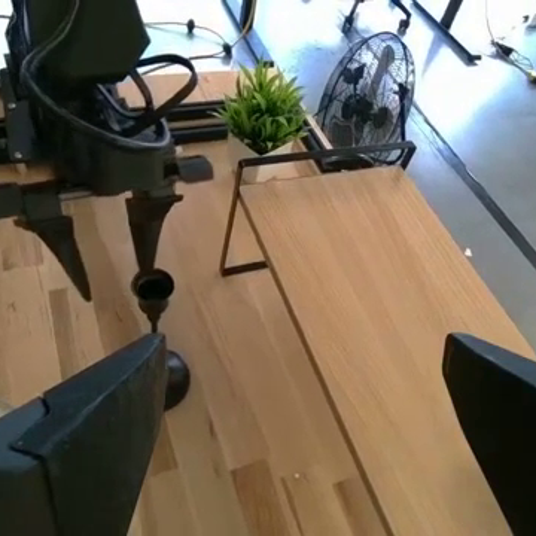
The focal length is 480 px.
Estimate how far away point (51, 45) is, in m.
0.258
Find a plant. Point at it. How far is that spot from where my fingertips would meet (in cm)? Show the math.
Where the fingertips would meet: pixel (316, 350), depth: about 10.9 cm
Plant: pixel (262, 113), depth: about 60.7 cm
Ahead = object depth - fingertip depth = 60.7 - 10.9 = 49.8 cm
Right of the fingertips: about -1.9 cm
Down from the fingertips: about -21.3 cm
Total distance = sqrt(ahead^2 + right^2 + down^2) = sqrt(49.8^2 + (-1.9)^2 + (-21.3)^2) = 54.2 cm
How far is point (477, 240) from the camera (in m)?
1.999
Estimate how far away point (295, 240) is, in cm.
45.6
